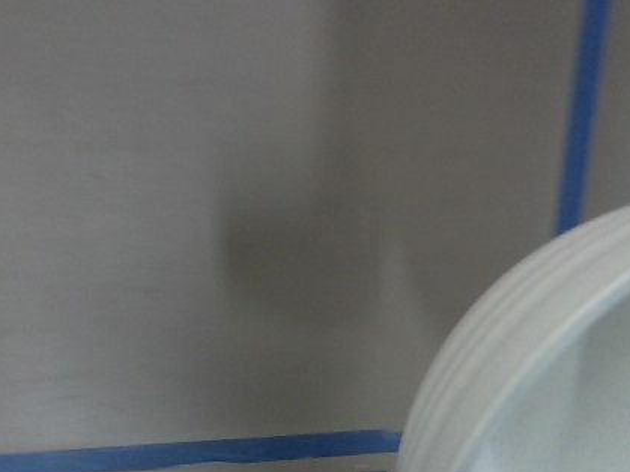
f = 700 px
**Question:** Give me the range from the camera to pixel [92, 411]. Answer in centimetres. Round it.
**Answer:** 24cm.

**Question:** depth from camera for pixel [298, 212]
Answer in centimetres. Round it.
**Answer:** 24cm.

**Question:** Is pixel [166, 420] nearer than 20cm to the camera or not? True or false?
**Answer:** False.

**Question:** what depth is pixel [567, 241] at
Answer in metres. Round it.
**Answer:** 0.14m.

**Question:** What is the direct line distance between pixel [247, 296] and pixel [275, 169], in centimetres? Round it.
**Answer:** 5cm.

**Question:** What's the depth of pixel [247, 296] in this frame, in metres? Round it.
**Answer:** 0.24m.

